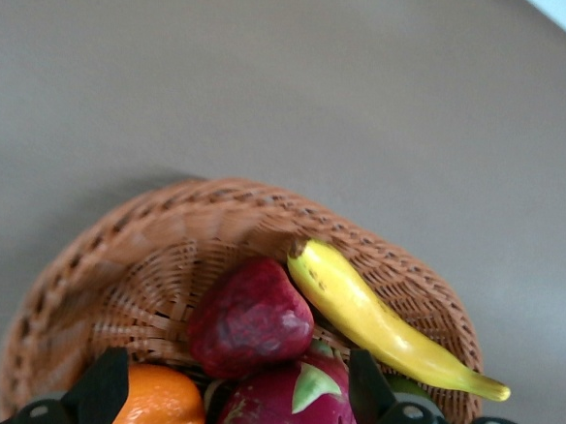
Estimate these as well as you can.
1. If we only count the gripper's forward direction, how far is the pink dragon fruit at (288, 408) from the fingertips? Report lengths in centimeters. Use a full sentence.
The along-axis distance from the fingertips to the pink dragon fruit at (288, 408) works out to 3.9 cm.
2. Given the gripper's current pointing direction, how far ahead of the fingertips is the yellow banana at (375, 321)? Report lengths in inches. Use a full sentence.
Ignoring sideways offset, the yellow banana at (375, 321) is ahead of the fingertips along the approach axis by 3.6 in.
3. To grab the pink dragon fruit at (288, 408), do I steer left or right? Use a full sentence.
To reach the pink dragon fruit at (288, 408), the hand has to go right.
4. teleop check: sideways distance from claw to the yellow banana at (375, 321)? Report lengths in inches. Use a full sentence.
The side offset from the fingertips to the yellow banana at (375, 321) works out to 3.5 in right.
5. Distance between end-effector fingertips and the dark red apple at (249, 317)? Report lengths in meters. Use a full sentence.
Measured from the fingertips, the dark red apple at (249, 317) is 0.055 m away.
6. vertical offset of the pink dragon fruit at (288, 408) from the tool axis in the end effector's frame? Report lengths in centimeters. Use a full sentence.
The gripper's vertical error to the pink dragon fruit at (288, 408), expressed in its own frame, is 4.1 cm down.
